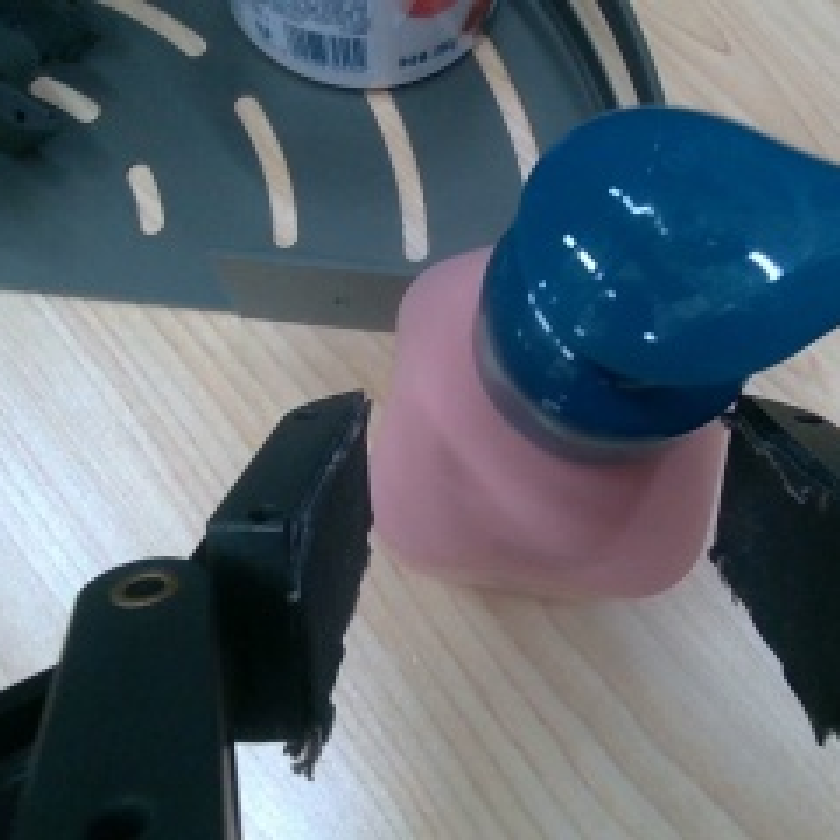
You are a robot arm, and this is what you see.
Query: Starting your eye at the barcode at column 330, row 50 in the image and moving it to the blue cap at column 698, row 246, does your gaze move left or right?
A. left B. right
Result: B
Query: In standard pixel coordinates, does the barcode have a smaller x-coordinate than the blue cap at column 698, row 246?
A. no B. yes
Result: B
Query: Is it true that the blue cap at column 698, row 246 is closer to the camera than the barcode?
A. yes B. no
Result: A
